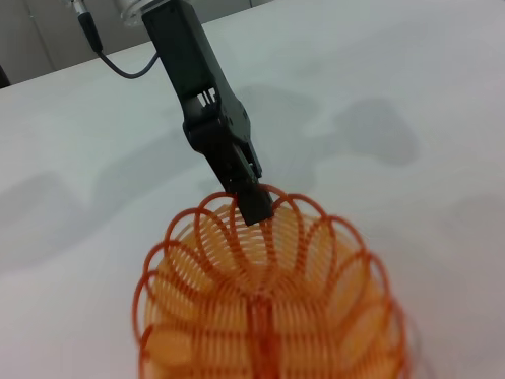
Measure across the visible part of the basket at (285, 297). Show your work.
Real size: about 16.9 cm
Edges: (139, 282), (388, 282)
Apparent size = 388 - 139 = 249 px
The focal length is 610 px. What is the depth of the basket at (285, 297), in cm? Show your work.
Depth = focal length * real size / apparent size = 610 * 16.9 / 249 = 41.4 cm
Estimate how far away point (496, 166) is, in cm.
47.0
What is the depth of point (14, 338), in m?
0.425
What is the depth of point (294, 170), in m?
0.512
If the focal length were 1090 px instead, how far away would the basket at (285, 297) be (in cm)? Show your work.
Depth = focal length * real size / apparent size = 1090 * 16.9 / 249 = 74.0 cm
